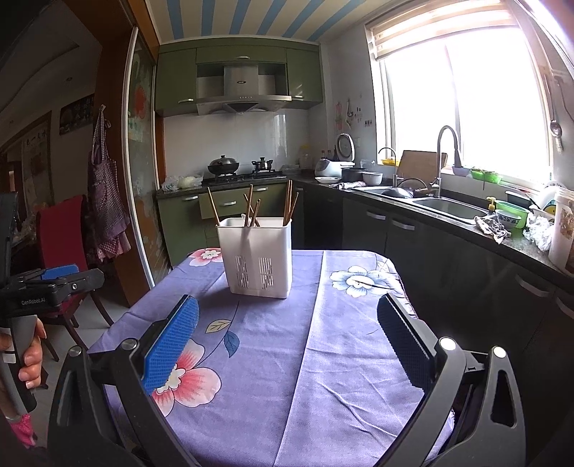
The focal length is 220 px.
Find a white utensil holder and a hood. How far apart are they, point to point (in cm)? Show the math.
White utensil holder: pixel (258, 265), depth: about 43.1 cm
Hood: pixel (242, 96), depth: about 177.0 cm
Difference across the image: about 143.6 cm
Depth difference = 177.0 - 43.1 = 133.9 cm
Total distance = sqrt(difference across the image^2 + depth difference^2) = sqrt(143.6^2 + 133.9^2) = 196.3 cm
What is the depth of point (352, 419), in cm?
19.3
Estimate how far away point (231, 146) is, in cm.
231.2
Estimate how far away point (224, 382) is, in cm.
25.6
